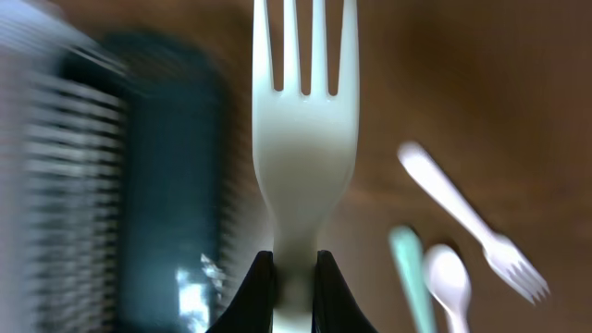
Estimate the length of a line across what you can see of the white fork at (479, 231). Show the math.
Real size ≈ 18.2 cm
Edge pixels: (400, 148), (542, 298)
Apparent size = √((542 - 400)² + (298 - 148)²) = 207 px
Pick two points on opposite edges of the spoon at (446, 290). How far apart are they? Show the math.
Real size ≈ 3.4 cm
Edge pixels: (434, 297), (469, 280)
Apparent size = √((469 - 434)² + (297 - 280)²) = 39 px
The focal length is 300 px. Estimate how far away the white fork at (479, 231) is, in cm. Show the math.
Depth = focal length × real size / apparent size = 300 × 18.2 / 207 = 26.4 cm
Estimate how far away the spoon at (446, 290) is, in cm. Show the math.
Depth = focal length × real size / apparent size = 300 × 3.4 / 39 = 26.2 cm
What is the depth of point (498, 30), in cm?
26.0
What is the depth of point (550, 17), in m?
0.26
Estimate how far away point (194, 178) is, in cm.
28.0
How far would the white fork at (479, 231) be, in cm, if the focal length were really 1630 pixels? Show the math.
Depth = focal length × real size / apparent size = 1630 × 18.2 / 207 = 143.3 cm
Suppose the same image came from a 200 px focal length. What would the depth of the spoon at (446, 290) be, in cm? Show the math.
Depth = focal length × real size / apparent size = 200 × 3.4 / 39 = 17.4 cm
